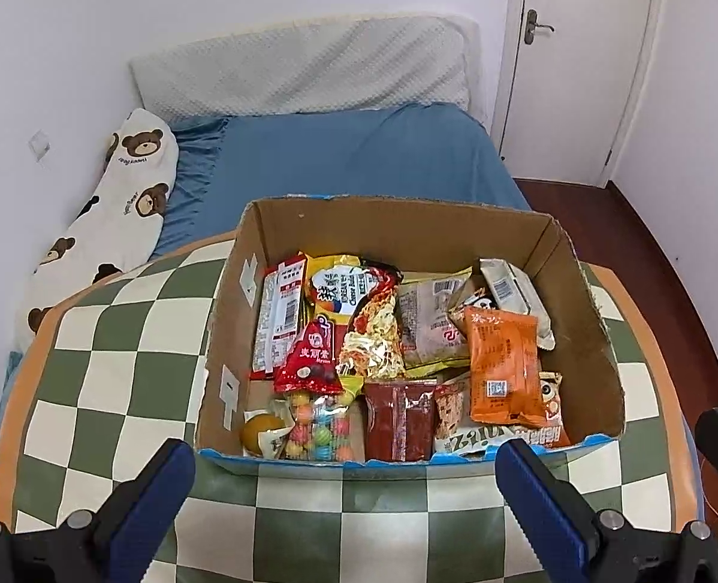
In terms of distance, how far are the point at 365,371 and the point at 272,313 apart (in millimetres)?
124

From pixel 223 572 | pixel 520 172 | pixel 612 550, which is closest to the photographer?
pixel 612 550

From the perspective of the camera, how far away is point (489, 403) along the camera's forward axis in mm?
294

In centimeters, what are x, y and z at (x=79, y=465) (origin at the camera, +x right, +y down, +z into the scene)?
(-32.0, 19.1, 29.0)

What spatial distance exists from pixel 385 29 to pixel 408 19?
0.12m

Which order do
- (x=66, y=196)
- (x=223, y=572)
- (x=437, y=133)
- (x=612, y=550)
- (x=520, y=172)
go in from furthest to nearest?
(x=520, y=172) > (x=437, y=133) > (x=66, y=196) > (x=223, y=572) > (x=612, y=550)

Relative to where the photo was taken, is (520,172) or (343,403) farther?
(520,172)

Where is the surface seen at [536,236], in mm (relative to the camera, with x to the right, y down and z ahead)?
(203, -67, 380)

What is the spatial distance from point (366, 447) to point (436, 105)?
5.523ft

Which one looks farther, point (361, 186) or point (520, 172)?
point (520, 172)

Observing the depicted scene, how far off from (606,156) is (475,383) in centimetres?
255.5

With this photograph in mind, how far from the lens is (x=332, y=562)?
267mm

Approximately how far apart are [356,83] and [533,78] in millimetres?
985

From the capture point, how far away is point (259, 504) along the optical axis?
293 millimetres

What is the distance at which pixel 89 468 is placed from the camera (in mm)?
289

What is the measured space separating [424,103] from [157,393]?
67.10 inches

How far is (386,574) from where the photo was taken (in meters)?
0.26

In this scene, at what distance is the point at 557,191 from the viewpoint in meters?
2.05

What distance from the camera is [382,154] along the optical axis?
1277 mm

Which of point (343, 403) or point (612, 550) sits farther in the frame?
point (343, 403)

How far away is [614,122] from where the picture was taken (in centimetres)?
175.5

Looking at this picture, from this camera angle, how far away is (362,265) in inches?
16.40

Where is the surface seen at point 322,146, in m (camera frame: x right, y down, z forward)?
(-0.135, -0.561, 1.323)
